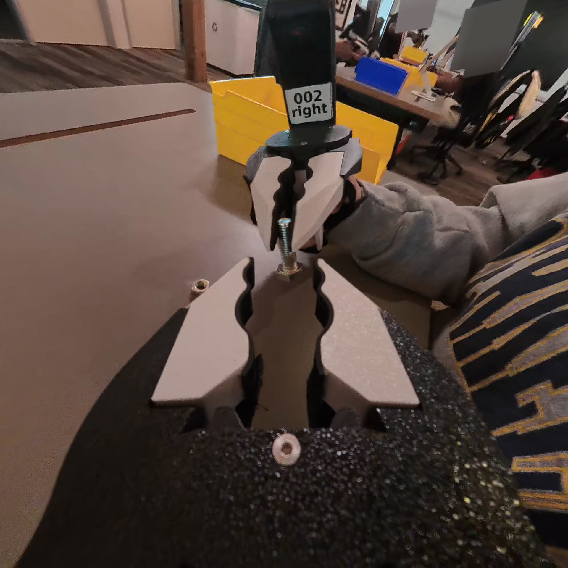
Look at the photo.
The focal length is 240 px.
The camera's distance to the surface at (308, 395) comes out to 7.7 in.
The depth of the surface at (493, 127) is 92.2 in.
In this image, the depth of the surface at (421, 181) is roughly 100.7 in.
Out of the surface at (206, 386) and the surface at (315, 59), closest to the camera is the surface at (206, 386).
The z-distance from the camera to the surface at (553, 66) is 138.8 in.
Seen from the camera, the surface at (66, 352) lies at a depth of 7.0 in.
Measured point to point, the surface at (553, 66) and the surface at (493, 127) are 110.8 in apart.
